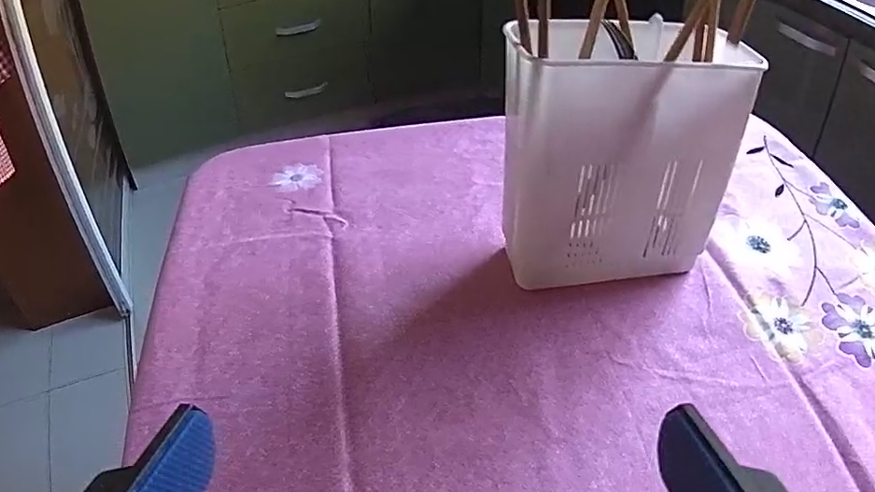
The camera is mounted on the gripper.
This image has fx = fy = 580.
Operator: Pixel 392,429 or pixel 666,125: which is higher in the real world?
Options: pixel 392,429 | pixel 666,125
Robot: pixel 666,125
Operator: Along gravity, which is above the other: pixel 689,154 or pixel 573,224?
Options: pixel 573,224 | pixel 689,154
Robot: pixel 689,154
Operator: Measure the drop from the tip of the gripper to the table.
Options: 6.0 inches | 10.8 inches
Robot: 6.0 inches
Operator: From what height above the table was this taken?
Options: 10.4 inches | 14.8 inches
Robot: 10.4 inches
